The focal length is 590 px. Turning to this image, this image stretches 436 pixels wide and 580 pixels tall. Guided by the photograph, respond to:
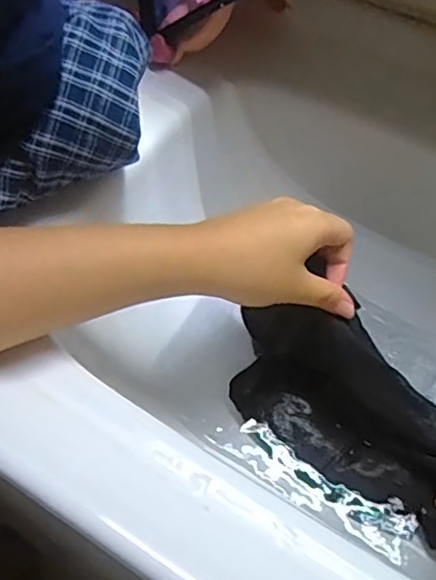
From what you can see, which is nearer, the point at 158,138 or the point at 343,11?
the point at 158,138

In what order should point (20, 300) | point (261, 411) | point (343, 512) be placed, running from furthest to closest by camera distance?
point (261, 411), point (343, 512), point (20, 300)

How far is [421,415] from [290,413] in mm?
90

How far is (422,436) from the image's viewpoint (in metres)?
0.40

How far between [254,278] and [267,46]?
0.23 m

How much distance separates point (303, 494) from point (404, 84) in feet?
1.06

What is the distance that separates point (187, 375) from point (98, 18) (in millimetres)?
253

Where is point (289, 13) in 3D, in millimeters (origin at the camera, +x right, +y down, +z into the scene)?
(56, -219, 466)

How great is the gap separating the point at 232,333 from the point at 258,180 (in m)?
0.13

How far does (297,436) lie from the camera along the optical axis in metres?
0.42

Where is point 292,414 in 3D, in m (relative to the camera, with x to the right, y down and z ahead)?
(0.054, 0.091, 0.430)

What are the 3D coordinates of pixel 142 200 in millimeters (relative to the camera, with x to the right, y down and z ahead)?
(-57, -67, 440)

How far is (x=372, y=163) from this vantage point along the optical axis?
469 millimetres

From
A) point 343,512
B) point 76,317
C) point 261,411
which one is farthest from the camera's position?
point 261,411

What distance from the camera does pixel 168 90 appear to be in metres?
0.43

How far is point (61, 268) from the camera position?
0.928 feet

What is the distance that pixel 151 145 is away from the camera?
1.380 ft

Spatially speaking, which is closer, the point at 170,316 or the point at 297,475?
the point at 297,475

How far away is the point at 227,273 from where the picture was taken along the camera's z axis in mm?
328

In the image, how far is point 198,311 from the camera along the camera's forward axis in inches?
19.29

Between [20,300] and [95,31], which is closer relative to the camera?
[20,300]

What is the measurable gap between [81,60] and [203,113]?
0.15 meters

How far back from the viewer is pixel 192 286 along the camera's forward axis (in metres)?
0.32
